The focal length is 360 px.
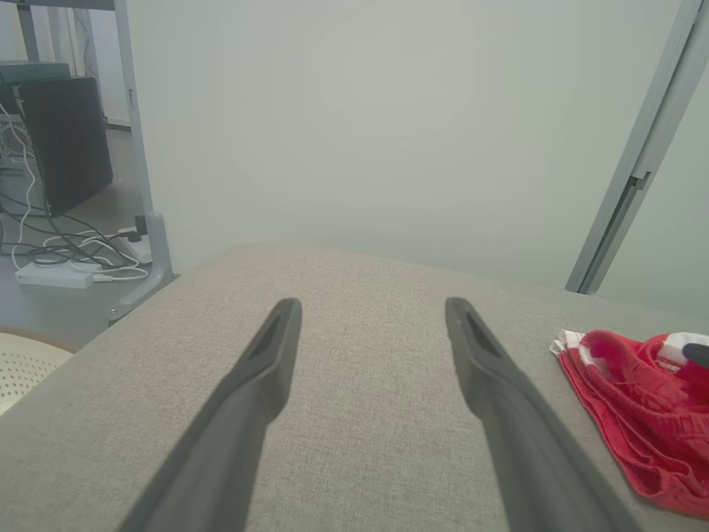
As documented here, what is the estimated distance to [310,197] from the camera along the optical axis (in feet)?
2.583

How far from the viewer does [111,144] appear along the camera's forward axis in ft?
6.619

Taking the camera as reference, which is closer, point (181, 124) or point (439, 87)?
point (439, 87)

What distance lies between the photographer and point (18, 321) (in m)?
0.922

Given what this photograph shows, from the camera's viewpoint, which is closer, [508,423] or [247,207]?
[508,423]

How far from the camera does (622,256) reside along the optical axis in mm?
696

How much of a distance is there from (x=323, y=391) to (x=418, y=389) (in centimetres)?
7.2

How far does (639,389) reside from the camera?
23.7 cm

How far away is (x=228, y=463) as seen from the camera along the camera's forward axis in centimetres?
6.1

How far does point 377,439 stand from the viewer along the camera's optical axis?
23.2cm

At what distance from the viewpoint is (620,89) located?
0.594 meters

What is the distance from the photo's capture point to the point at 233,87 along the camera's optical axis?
0.733 m

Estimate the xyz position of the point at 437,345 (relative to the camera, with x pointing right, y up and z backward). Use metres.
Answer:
(0.075, -0.072, -0.321)

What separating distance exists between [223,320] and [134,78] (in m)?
0.684

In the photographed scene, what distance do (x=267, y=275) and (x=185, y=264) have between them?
617 millimetres

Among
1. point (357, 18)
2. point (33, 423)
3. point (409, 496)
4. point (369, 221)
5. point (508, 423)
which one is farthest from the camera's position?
point (369, 221)

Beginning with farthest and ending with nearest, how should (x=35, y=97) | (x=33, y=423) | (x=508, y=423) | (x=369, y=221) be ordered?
(x=35, y=97), (x=369, y=221), (x=33, y=423), (x=508, y=423)

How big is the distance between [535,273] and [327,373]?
61.1 centimetres

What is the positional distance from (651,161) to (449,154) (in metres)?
0.370

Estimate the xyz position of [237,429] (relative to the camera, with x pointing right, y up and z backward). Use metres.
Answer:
(-0.021, -0.030, -0.066)

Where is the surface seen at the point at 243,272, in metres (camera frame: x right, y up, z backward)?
(-0.128, -0.007, -0.431)

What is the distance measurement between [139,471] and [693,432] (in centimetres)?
33.3

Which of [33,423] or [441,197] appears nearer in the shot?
[33,423]
